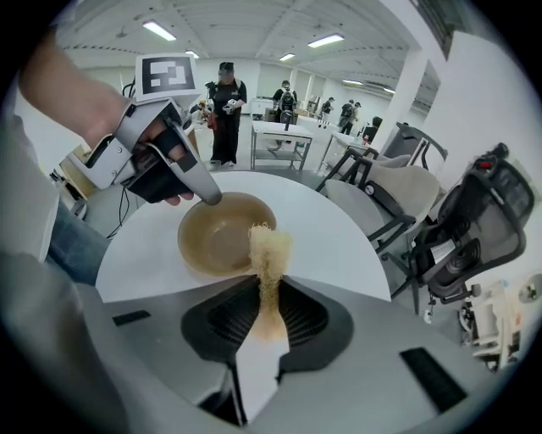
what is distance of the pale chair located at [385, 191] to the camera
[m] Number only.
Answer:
0.66
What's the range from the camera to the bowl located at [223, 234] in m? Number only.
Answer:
0.18
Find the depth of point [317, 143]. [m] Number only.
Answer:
3.10
